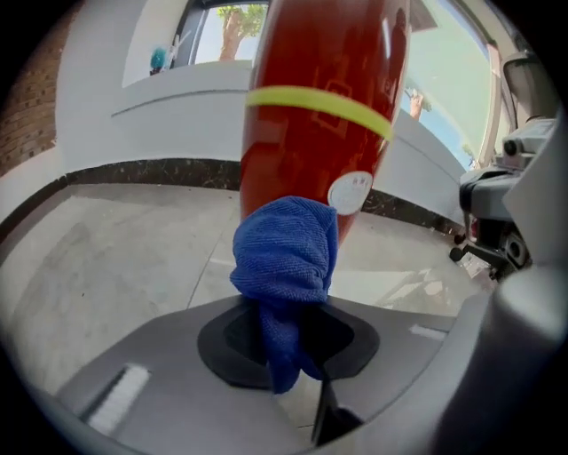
1. Need depth of the spot at column 386, row 243 from the camera. Tell me briefly.
0.325m.
2. What's the depth to the spot at column 240, row 131? Tell me briefly.
Depth: 0.308m.
3. Say how much deeper the spot at column 384, row 187 sits than the spot at column 179, row 126. Tell me briefly.
0.120m.
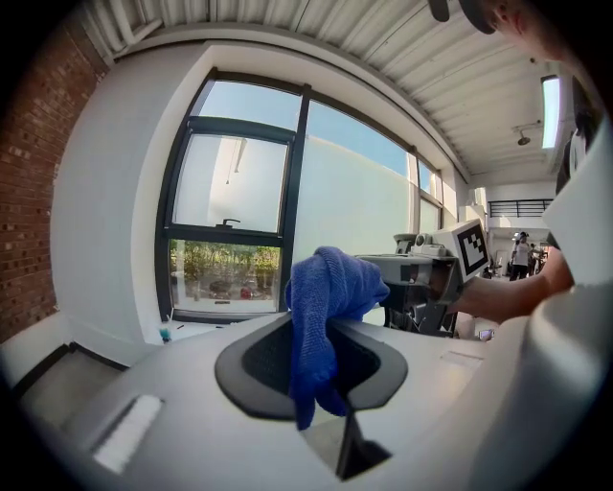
4. Need depth of the spot at column 240, row 276 from the camera. Tell me briefly.
1.066m.
5. What's the depth to the spot at column 259, row 294? Tell me briefly.
Depth: 1.120m.
6. Say how much deeper the spot at column 249, row 315 sits than the spot at column 301, row 351. Tell me briefly.
0.978m.
